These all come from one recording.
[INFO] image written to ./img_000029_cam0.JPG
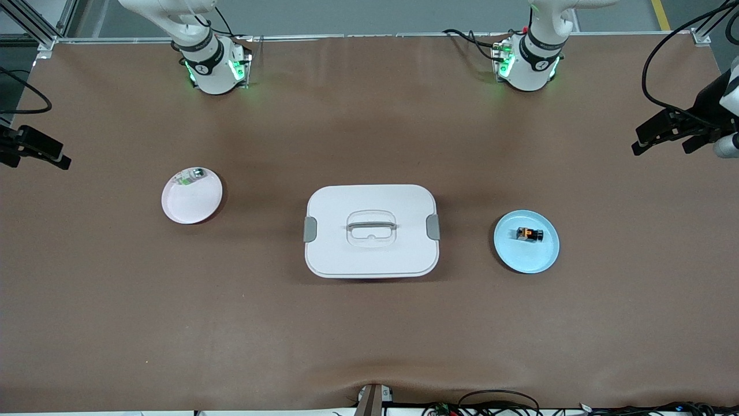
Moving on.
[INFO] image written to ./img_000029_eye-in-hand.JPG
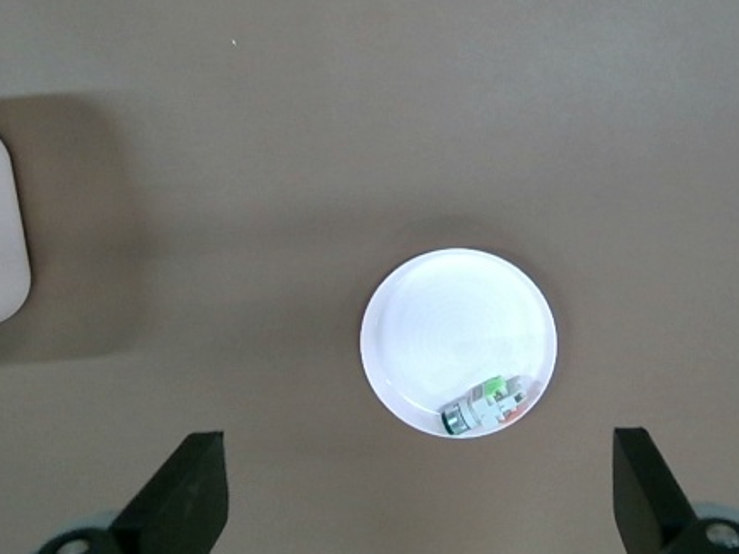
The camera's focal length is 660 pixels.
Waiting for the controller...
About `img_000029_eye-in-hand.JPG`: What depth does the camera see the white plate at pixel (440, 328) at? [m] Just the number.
0.626
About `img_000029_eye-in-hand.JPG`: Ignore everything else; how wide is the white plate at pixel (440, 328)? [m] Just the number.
0.184
